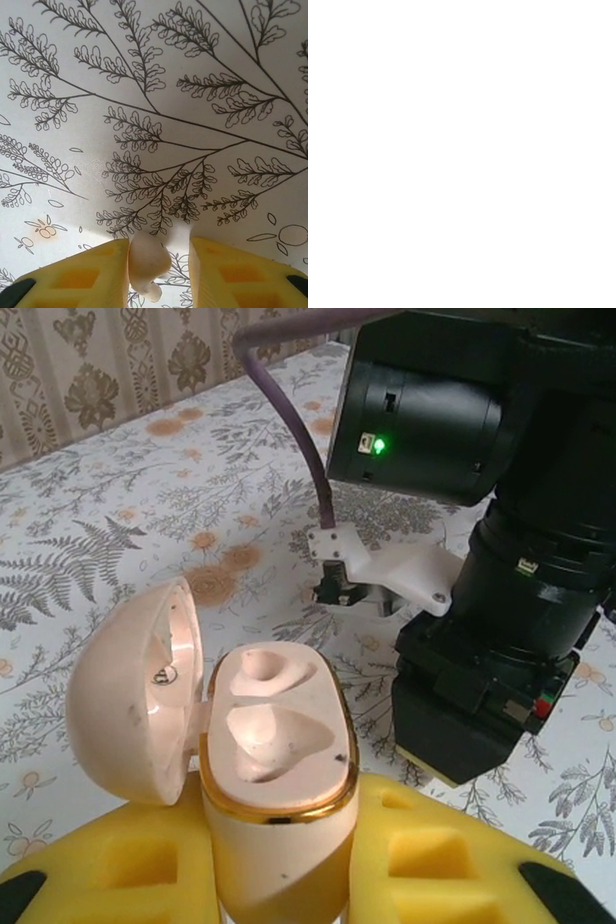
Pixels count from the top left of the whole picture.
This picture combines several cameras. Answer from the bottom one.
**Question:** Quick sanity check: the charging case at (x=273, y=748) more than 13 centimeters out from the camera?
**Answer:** No.

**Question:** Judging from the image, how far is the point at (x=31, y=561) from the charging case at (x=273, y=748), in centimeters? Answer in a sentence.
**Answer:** As the crow flies, the point at (x=31, y=561) to the charging case at (x=273, y=748) is 41.0 centimeters.

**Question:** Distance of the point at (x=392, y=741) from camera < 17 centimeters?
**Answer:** No.

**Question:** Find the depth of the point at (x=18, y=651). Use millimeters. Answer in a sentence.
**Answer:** The point at (x=18, y=651) appears at a camera distance of 355 millimeters.

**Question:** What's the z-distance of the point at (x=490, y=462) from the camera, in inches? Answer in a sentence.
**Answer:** Along the camera's viewing axis, the point at (x=490, y=462) is 7.5 inches out.

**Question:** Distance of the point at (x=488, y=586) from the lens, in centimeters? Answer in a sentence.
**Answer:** The range from the camera to the point at (x=488, y=586) is 23.0 centimeters.

